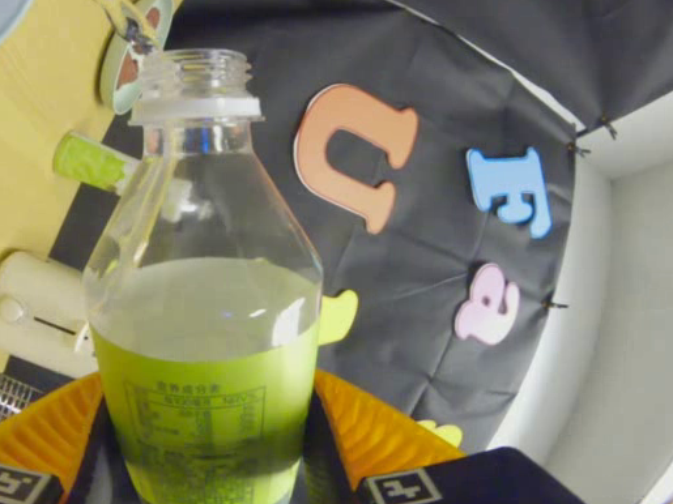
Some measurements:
[request] Tell me the distance from the viewpoint to the juice bottle at (205, 312). (Unit: cm) No need to be exact.
[reply] 9
[request] is the camera less than 44 cm away from point (324, 166)
(Y/N)
[reply] N.
[request] Which is further into the scene, point (422, 270) or point (231, 393)?
[reply] point (422, 270)
[request] How far are point (132, 253) and point (259, 402) from each other? (Unit: cm) No need to be exact.
[reply] 5
[request] Tell me how far into the scene point (132, 253) sits, measured from the camera. (Unit: cm) No need to be exact.
[reply] 9
